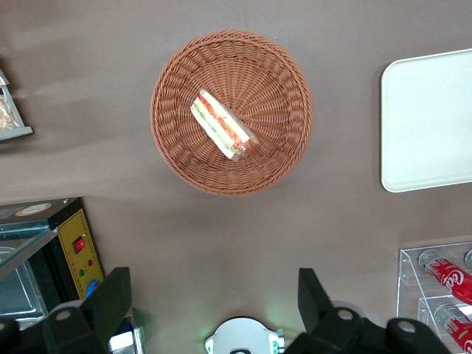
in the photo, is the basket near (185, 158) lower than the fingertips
No.
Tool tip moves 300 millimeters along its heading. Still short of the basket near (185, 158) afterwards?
yes
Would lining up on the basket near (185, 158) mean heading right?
no
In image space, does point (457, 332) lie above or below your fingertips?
Point (457, 332) appears below the fingertips in the photo.
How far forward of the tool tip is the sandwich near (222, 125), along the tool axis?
Counting only the direction the gripper points, the sandwich near (222, 125) is ahead of the jaw tips by 333 millimeters.
